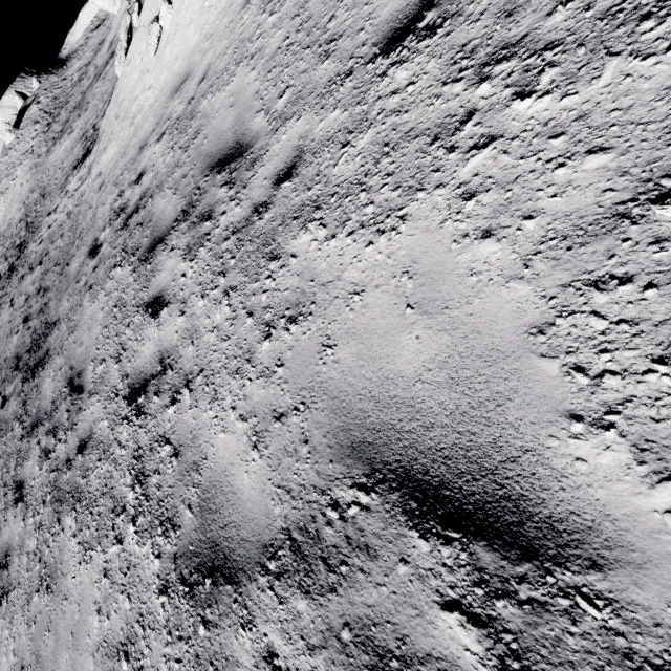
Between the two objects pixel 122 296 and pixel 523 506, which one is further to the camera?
pixel 122 296

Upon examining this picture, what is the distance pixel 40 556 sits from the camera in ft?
13.0

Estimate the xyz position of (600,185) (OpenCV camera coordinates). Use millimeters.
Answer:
(1081, -614, 1370)

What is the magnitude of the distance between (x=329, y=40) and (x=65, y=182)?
24055 millimetres

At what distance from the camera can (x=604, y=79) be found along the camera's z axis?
1465 mm

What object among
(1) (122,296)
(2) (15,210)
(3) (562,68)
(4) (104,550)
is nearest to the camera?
(3) (562,68)

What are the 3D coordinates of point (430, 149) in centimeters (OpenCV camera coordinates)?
(56, -111, 200)

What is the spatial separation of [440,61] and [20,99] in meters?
97.0

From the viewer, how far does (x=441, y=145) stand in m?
1.95

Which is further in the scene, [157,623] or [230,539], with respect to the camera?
[157,623]

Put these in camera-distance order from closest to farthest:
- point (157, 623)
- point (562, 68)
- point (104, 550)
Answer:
point (562, 68) < point (157, 623) < point (104, 550)

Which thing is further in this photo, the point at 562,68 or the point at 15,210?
the point at 15,210

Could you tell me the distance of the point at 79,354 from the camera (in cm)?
546

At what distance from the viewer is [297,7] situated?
12.2ft

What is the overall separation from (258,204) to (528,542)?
3.13 meters

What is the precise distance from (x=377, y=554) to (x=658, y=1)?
8.81 feet

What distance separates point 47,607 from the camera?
3451 mm

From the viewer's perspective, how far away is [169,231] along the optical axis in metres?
4.48

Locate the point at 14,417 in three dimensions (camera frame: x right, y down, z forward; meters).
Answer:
(-6.63, 1.70, 6.92)

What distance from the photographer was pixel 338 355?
6.72 ft

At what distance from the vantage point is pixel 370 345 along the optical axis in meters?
1.91

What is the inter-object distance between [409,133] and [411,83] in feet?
1.37

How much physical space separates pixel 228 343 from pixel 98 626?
2584mm
